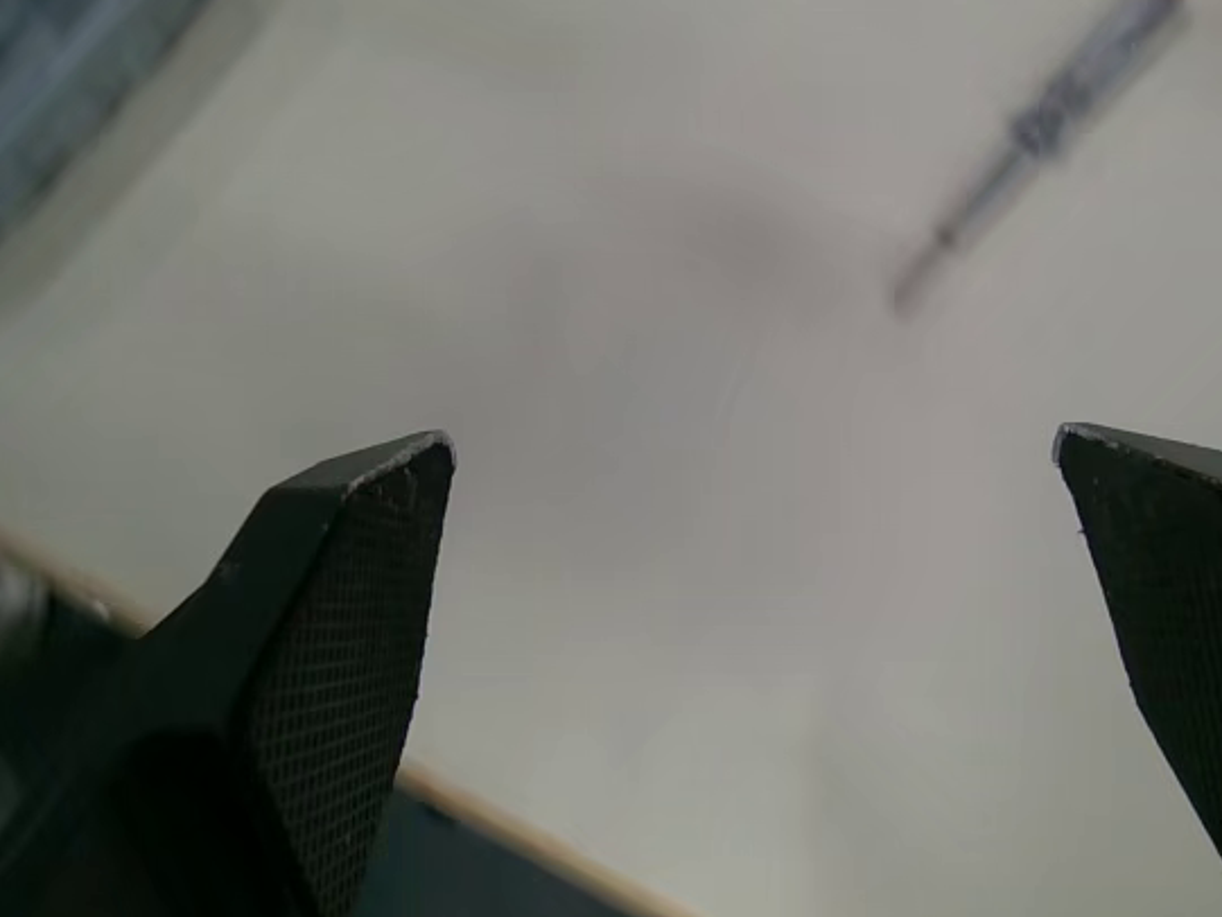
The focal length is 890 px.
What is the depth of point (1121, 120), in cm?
24.0
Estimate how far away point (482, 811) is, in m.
0.189
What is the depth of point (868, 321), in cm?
22.3
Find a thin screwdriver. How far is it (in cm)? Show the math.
Pixel: (1040, 127)
Edge pixels: (1015, 117), (1057, 155)
Size in the image = sqrt((1057 - 1015)**2 + (155 - 117)**2) = 57 px
Actual size ~ 1.6 cm
Depth = focal length * actual size / size in the image = 890 * 1.6 / 57 = 25.0 cm
